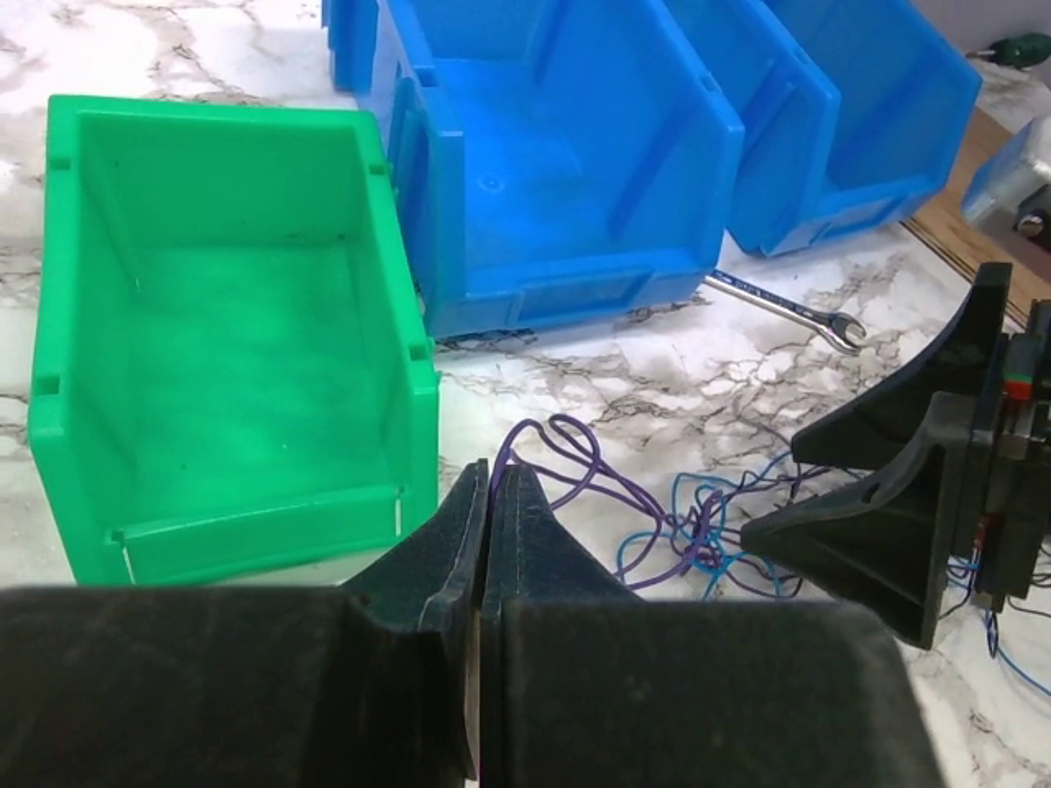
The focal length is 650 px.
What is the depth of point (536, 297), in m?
0.302
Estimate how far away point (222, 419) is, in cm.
27.6
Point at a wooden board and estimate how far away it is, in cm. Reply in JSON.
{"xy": [940, 225], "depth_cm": 49.2}
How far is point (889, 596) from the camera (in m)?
0.239
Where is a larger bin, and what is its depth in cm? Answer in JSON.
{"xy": [564, 135], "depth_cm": 42.0}
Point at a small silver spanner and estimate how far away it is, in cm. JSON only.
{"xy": [833, 327], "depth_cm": 41.7}
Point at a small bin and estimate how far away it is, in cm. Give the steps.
Position in the image: (235, 403)
Edge pixels: (233, 107), (233, 573)
Apparent size = 573 − 107 = 466 px
True size ≈ 18.2 cm
Distance = focal length × true size ÷ apparent size = 650 × 18.2 ÷ 466 = 25.4 cm
